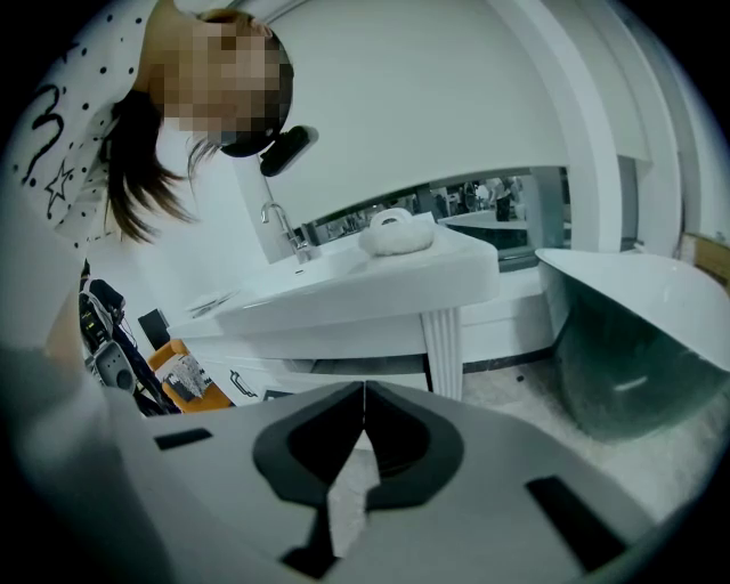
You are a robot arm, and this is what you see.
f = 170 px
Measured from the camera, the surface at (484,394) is 68 cm away.
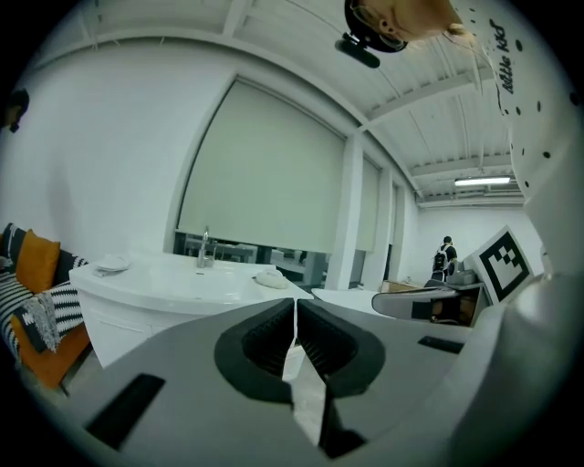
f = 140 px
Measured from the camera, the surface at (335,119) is 142 cm away.
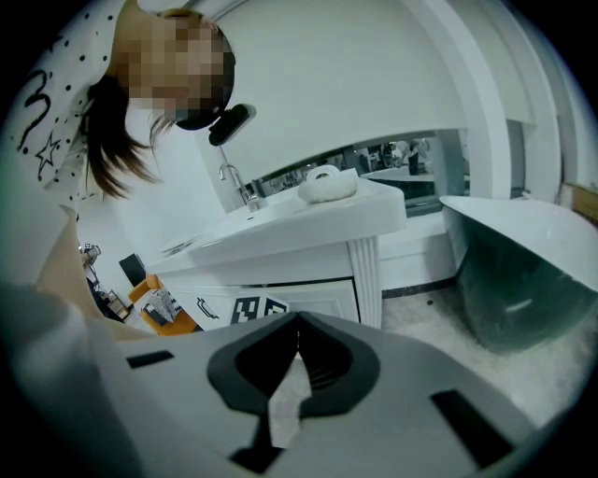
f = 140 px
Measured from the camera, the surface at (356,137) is 62 cm away.
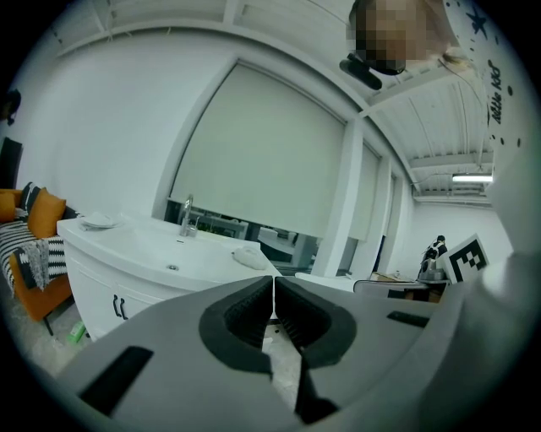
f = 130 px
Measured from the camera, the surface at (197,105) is 72 cm away.
